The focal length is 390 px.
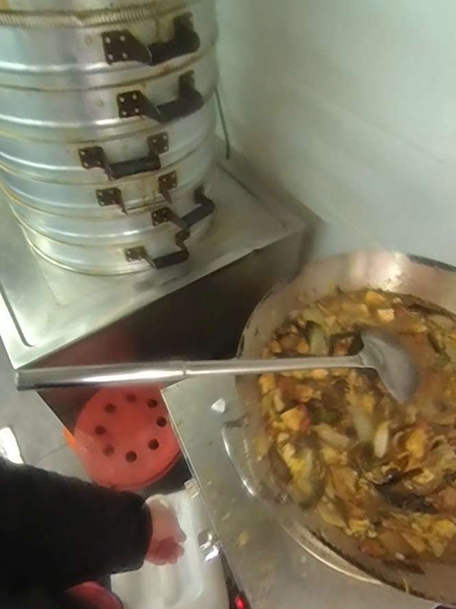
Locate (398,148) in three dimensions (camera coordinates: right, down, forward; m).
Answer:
(0.468, -0.428, 1.063)

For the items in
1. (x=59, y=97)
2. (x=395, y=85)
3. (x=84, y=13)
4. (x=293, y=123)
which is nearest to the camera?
(x=84, y=13)

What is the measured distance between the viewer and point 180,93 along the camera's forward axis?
2.665 ft

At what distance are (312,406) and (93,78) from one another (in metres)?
0.710

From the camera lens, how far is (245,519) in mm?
620

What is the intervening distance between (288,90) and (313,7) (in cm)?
26.9

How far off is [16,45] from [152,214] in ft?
1.444

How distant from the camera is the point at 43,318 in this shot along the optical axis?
108.8 cm

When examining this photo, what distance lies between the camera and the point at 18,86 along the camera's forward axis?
74.7cm

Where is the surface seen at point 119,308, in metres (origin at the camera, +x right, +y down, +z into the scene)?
(-0.310, 0.011, 1.104)

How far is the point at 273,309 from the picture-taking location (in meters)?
0.639

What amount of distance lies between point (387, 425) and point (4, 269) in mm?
1163

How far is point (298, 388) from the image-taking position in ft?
1.899

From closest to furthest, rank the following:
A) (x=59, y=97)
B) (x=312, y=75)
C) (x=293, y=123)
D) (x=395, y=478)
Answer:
(x=395, y=478) → (x=59, y=97) → (x=312, y=75) → (x=293, y=123)

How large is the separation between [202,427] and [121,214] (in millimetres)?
588

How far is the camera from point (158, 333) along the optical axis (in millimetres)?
1398

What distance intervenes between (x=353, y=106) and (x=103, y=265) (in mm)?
855

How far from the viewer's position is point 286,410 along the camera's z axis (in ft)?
1.822

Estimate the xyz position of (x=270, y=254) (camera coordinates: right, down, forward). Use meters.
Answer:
(0.145, -0.171, 1.332)

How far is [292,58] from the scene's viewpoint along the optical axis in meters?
1.137

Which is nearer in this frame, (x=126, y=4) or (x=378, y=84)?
(x=126, y=4)

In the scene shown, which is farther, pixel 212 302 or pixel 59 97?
pixel 212 302

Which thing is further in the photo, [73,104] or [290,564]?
[73,104]
